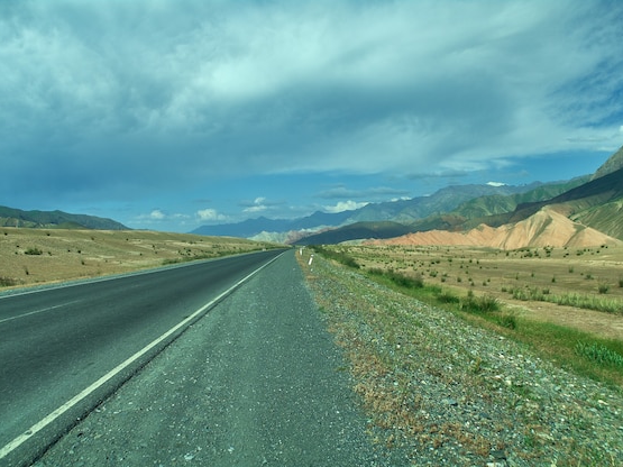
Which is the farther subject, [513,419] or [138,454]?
[513,419]

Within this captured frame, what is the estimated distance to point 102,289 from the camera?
1872 centimetres

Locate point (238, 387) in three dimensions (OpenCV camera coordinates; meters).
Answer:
(-1.08, 2.30, 5.89)

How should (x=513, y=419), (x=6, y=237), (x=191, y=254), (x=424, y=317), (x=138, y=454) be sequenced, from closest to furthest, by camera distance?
(x=138, y=454)
(x=513, y=419)
(x=424, y=317)
(x=6, y=237)
(x=191, y=254)

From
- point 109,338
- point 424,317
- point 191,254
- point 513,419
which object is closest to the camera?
point 513,419

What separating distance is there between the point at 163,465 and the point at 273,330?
234 inches

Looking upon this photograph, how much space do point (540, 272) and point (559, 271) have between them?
5.87 ft

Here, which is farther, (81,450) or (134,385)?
(134,385)

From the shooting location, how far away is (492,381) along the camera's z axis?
21.2 feet

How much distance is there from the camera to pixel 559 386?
6468mm

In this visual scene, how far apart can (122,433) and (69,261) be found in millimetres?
45423

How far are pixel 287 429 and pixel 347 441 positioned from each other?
2.37ft

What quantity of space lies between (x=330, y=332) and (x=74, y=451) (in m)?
6.13

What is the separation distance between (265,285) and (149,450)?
51.3 feet

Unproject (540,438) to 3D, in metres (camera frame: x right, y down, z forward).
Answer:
(2.63, 2.36, 4.54)

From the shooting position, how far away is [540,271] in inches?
1710

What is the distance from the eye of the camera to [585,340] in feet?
38.2

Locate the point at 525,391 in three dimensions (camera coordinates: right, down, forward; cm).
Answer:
(329, 243, 608)

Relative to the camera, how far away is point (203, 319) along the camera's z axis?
11.2 meters

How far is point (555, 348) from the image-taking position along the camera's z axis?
1027 cm

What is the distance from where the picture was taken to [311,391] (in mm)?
5756

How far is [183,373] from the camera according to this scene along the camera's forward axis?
6528 mm

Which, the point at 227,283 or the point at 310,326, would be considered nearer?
the point at 310,326
